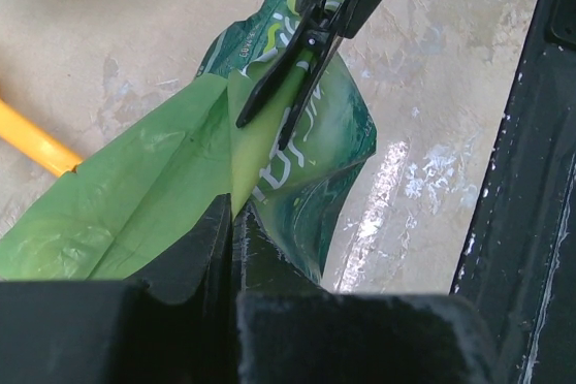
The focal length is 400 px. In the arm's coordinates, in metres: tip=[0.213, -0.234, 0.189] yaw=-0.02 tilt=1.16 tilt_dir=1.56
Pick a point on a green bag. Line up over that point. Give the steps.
Green bag: at (112, 214)
Spot straight below the gripper: (251, 241)
Error right in the picture ≈ -0.049 m
Error up in the picture ≈ -0.001 m
Picture right, in the arm's axes = (cos(yaw), sin(yaw)) = (cos(-0.02), sin(-0.02)) = (1.000, -0.020)
Picture up, in the arm's axes = (-sin(yaw), cos(yaw)) = (0.020, 1.000)
Move = error right × picture right + error up × picture up = -0.049 × (1.000, -0.020) + (-0.001) × (0.020, 1.000) = (-0.049, 0.000) m
Target = tip + move = (0.213, -0.234) + (-0.049, 0.000) = (0.164, -0.234) m
Distance to move = √((-0.049)² + 0.000²) = 0.049 m
Lined up before the move (within 0.02 m)? 0.049 ≥ 0.02, so no
